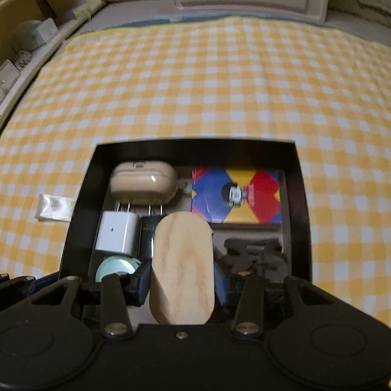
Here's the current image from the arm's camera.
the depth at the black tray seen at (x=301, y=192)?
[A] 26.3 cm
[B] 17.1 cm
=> [B]
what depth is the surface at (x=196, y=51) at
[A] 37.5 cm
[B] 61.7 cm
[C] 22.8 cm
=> [A]
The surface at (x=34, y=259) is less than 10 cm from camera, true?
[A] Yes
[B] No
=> [B]
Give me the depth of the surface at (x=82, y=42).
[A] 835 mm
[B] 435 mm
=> [B]
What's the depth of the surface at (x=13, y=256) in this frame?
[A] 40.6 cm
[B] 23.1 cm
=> [B]
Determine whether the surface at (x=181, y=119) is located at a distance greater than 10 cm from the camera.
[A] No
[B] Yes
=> [B]
